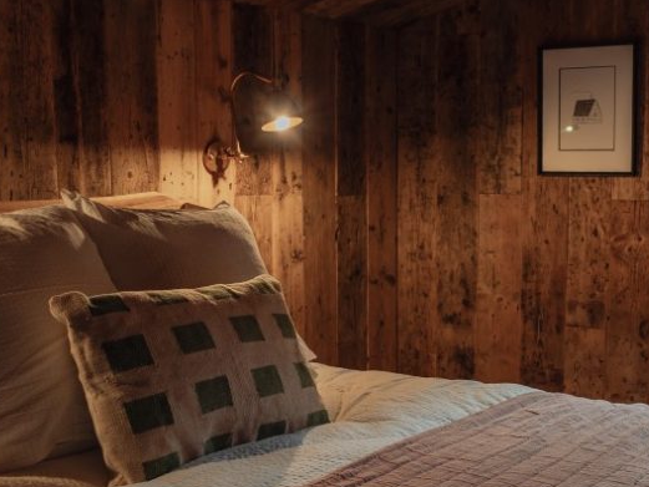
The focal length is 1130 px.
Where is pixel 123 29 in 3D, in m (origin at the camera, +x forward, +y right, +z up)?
(3.18, -0.55, 0.59)

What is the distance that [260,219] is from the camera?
3684mm

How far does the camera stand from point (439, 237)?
4.15 m

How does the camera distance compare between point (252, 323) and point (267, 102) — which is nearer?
point (252, 323)

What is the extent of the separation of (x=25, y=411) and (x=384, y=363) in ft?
7.85

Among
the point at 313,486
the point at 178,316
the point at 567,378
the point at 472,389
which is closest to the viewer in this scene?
the point at 313,486

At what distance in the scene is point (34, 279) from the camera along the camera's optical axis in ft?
7.00

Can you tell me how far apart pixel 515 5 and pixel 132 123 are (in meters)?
1.45

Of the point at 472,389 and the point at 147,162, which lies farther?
the point at 147,162

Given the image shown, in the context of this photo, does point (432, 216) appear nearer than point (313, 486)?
No

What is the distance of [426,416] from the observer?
7.56 ft

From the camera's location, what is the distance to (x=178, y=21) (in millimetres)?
3353

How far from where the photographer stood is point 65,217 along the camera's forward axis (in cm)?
237

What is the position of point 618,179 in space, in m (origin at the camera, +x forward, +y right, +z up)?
(3.74, 0.97, 0.21)

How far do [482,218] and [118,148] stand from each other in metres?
1.44

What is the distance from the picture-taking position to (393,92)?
4182mm

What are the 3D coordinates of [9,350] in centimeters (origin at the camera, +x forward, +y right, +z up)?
(201, -56, -19)

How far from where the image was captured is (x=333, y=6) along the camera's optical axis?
382cm

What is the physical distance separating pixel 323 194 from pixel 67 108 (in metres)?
1.14

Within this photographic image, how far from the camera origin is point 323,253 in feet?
13.0

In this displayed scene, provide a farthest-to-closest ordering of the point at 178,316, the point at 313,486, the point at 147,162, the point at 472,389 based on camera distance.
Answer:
the point at 147,162 > the point at 472,389 > the point at 178,316 > the point at 313,486

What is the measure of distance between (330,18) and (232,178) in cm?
73

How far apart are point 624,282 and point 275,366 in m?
1.87
